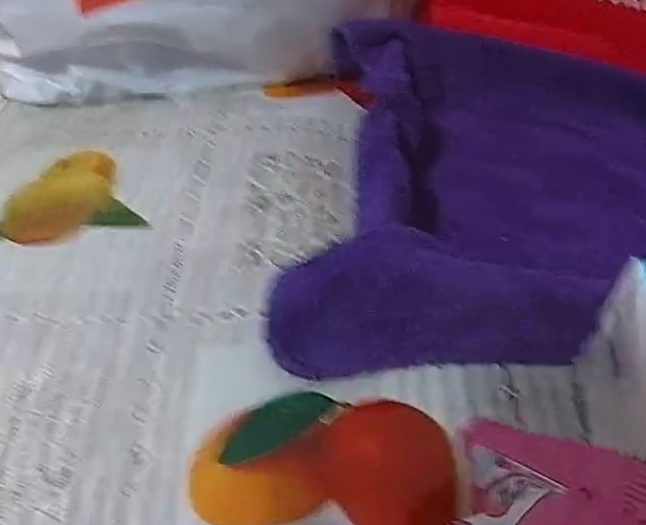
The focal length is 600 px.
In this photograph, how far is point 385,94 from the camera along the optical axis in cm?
26.0

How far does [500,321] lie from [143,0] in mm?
235

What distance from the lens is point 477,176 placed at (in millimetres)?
280

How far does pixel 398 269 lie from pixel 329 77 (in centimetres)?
19.9

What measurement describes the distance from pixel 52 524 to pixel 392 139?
18.1 centimetres

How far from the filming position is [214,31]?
30.0 cm

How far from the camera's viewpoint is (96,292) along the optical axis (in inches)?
8.71

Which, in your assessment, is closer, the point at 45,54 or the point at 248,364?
the point at 248,364

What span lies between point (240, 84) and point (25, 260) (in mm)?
160

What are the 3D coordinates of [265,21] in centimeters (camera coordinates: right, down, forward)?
(-3.4, -12.8, 30.1)

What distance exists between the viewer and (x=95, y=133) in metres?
0.302

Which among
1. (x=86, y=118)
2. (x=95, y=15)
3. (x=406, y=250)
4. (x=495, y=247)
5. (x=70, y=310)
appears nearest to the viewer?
(x=406, y=250)

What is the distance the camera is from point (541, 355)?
19.9 cm

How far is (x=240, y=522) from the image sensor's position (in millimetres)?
159

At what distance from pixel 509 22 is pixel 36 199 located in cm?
27.3

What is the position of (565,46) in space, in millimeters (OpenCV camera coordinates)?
(139, -138, 331)

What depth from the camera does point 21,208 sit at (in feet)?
0.850

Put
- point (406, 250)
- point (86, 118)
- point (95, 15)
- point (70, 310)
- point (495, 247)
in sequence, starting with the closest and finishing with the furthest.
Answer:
point (406, 250) → point (70, 310) → point (495, 247) → point (95, 15) → point (86, 118)

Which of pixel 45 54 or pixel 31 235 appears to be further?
pixel 45 54

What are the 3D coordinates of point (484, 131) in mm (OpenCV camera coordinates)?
(84, -72, 311)

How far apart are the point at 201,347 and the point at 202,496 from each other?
0.055 m

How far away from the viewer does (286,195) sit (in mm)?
263
